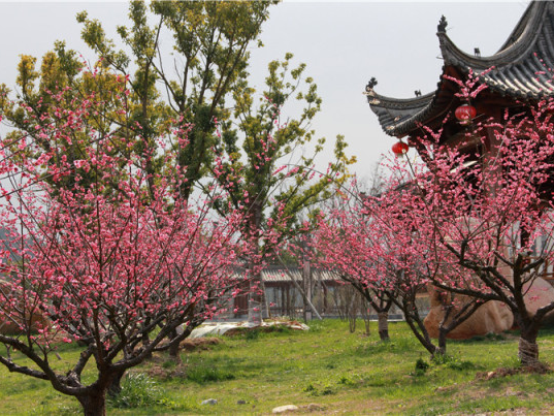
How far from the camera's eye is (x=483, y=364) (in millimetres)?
9967

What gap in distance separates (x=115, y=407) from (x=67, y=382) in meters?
2.93

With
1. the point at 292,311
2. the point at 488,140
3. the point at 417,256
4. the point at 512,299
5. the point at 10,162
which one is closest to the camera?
the point at 10,162

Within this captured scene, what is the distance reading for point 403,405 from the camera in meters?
7.93

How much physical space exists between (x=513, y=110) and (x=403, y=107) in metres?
5.40

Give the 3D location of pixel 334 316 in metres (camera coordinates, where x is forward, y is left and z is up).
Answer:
(31.77, -3.20, -5.99)

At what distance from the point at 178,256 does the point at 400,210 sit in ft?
20.2

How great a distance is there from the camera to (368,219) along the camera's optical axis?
16056 mm

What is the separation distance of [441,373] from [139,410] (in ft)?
16.3

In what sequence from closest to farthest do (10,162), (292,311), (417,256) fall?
(10,162), (417,256), (292,311)

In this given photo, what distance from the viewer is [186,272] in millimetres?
9348

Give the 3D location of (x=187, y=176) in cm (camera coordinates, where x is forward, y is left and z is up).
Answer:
(1589, 248, 88)

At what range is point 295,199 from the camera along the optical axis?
22857 millimetres

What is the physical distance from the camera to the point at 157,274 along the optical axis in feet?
21.1

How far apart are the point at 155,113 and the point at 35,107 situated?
3858mm

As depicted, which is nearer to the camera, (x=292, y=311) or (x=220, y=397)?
(x=220, y=397)

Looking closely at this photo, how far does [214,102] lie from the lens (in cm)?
1780

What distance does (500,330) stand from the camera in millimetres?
14742

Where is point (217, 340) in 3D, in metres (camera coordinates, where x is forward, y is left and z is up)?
(18.30, 1.91, -4.21)

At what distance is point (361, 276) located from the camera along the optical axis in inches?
541

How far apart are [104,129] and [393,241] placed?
11.1m

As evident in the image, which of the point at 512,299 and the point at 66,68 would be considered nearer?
the point at 512,299

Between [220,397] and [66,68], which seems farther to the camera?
[66,68]
